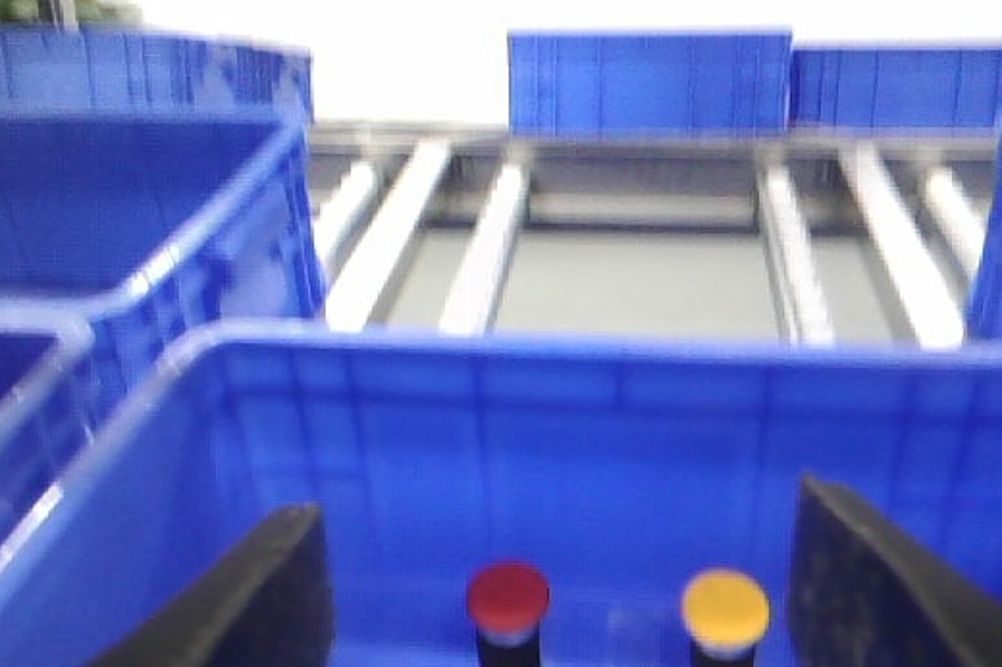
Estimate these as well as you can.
Q: With the origin at the red-capped button seen at (509, 594) and x increasing to the right in the image, is the yellow button seen at (723, 600)'s x coordinate negative or positive?
A: positive
Q: Turning the photo upside down by spinning it 180 degrees, on which side would the yellow button seen at (723, 600) appear, right or left?
A: left
